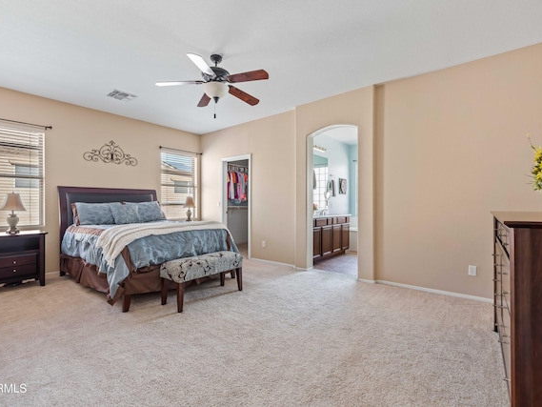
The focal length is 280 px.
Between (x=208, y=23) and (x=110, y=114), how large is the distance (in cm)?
330

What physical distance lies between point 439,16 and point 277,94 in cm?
217

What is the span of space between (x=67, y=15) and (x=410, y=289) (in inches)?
178

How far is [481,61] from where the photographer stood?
10.5 ft

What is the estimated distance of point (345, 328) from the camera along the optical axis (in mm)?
2495

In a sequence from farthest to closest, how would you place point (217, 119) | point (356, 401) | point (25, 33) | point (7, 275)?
point (217, 119)
point (7, 275)
point (25, 33)
point (356, 401)

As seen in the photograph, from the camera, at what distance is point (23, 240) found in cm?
378

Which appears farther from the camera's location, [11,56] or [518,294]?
[11,56]

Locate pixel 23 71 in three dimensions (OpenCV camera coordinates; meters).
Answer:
(-2.95, -1.57, 3.30)

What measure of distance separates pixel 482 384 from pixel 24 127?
5.68 meters

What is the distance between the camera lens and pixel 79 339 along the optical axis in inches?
87.7

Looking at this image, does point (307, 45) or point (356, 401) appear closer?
point (356, 401)

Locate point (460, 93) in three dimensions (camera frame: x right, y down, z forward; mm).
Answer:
(2152, -1248, 3306)

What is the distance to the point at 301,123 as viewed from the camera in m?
4.66

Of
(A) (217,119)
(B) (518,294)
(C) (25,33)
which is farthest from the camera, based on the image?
(A) (217,119)

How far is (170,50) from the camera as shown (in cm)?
289

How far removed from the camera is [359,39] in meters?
2.76

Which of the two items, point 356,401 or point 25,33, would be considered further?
point 25,33

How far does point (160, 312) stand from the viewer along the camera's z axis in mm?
2823

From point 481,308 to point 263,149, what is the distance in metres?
3.87

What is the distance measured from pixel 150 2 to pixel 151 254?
91.2 inches

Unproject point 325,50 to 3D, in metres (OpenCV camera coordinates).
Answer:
(0.55, -1.58, 2.95)

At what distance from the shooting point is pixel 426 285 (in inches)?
139
